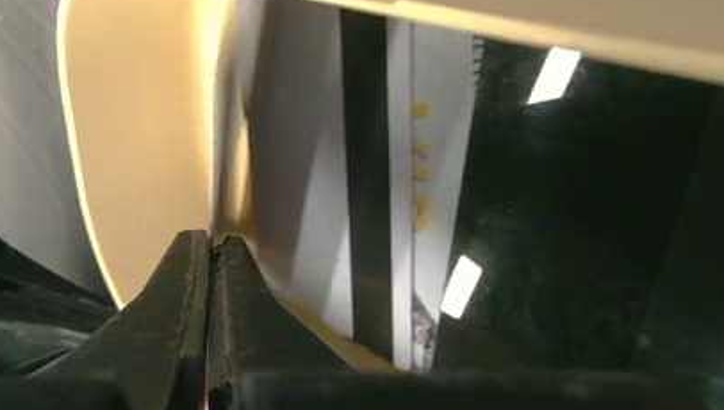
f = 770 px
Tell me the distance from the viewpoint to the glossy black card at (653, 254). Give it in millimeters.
124 millimeters.
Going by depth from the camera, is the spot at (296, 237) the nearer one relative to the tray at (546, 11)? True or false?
False.
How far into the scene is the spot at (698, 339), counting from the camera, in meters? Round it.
0.12 meters.
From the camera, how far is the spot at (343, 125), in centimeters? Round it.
16 centimeters.
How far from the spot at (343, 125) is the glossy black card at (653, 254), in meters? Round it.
0.06 meters.
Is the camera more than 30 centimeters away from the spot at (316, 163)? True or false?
False.
